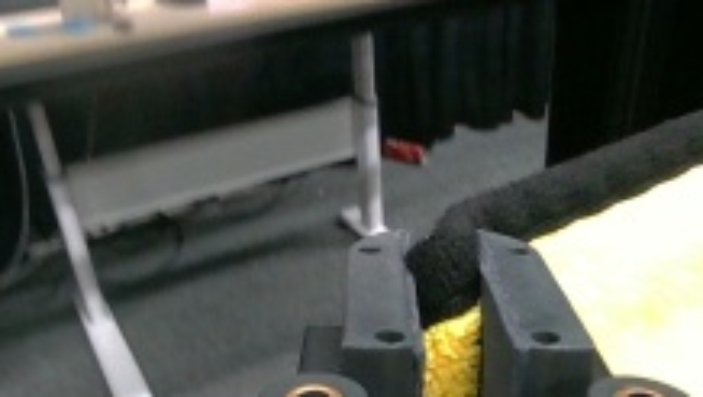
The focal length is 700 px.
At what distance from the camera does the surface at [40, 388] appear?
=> 145.1 cm.
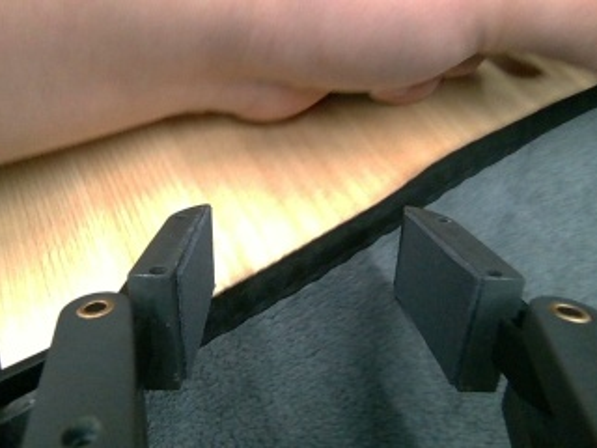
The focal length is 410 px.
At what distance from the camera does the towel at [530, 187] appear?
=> 14.0 cm.
